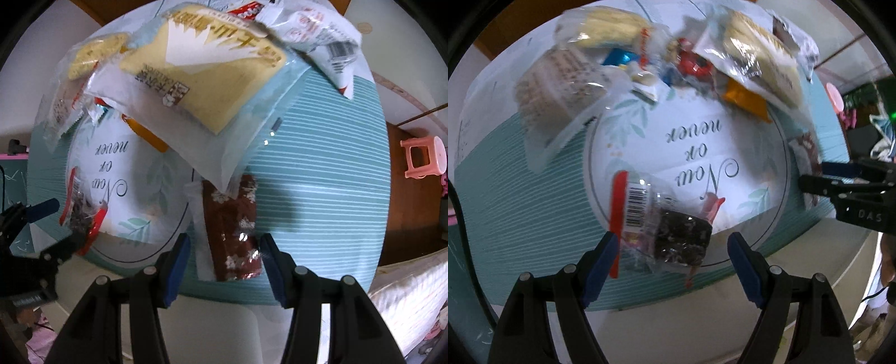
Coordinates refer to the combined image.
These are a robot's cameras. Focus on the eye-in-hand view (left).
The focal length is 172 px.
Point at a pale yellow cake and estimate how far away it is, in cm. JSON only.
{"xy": [207, 81], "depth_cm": 8.7}
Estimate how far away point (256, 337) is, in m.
0.127
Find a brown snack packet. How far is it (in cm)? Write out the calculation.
Location: (235, 229)
Edges: (206, 229), (255, 226)
Size in pixels = √((255 - 206)² + (229 - 226)²) = 49 px
Physical size ≈ 3.4 cm
Depth = focal length × physical size / size in pixels = 172 × 3.4 / 49 = 11.9 cm
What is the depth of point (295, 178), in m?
0.121
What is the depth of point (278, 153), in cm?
12.1
